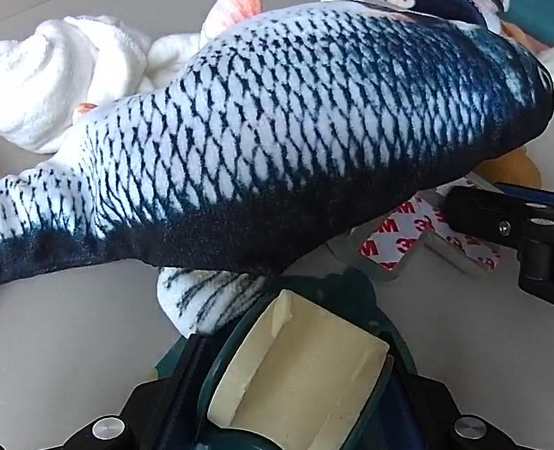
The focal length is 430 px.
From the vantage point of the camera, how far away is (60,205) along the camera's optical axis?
12.4cm

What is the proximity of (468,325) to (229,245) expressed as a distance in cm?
9.8

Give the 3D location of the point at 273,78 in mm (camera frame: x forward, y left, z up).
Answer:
(112, 1, 40)

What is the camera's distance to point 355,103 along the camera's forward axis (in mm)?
109

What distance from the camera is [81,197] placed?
0.404 ft

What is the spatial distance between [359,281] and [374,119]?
59 millimetres

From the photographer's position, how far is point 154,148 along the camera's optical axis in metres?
0.11

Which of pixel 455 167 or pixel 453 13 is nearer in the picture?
pixel 455 167

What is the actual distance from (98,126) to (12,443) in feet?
0.33

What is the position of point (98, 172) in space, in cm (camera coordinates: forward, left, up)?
(11.9, 5.3, 1.6)

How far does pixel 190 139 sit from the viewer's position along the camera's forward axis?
10.9cm

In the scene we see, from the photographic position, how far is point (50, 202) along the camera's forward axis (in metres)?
0.12

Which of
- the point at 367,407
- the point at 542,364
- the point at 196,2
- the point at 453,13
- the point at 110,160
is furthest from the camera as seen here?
the point at 453,13

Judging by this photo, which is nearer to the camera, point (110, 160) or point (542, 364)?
point (110, 160)

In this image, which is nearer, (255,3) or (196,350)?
(196,350)

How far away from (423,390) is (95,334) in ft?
0.32

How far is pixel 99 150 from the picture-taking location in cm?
12.0

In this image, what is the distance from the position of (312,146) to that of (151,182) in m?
0.04

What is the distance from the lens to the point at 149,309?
0.13 m

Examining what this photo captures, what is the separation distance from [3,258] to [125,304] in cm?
4.4

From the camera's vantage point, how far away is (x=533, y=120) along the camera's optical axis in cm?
12.7

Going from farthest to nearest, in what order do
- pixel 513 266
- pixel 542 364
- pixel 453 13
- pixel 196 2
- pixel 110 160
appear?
1. pixel 453 13
2. pixel 196 2
3. pixel 513 266
4. pixel 542 364
5. pixel 110 160

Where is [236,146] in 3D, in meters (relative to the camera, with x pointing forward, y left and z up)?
(0.106, 0.010, 0.020)
